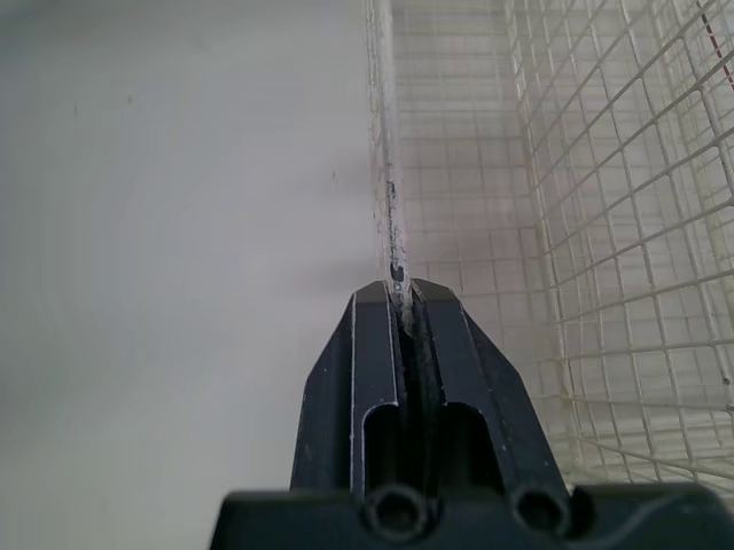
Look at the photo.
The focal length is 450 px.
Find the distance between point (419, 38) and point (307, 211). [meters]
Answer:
That's roughly 0.107 m.
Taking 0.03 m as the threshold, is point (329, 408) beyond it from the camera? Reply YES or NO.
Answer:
YES
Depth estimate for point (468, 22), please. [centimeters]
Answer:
That's 22.7 cm.
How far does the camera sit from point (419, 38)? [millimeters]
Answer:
Roughly 224 mm.
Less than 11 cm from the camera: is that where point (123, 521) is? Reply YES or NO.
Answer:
NO
